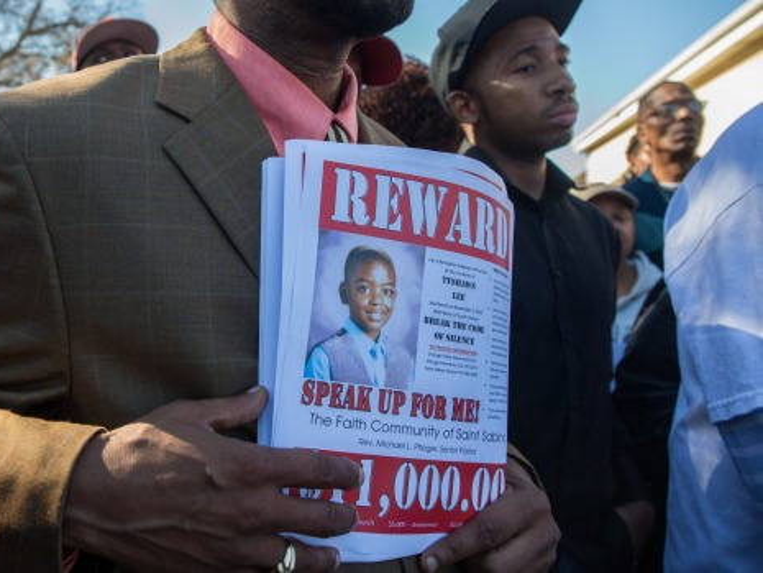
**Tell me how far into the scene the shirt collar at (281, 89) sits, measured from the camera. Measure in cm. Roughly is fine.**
109 cm.

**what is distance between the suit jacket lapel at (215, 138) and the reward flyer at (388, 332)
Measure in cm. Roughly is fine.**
18 cm.

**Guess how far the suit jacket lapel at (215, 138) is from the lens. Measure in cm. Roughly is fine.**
103 cm.

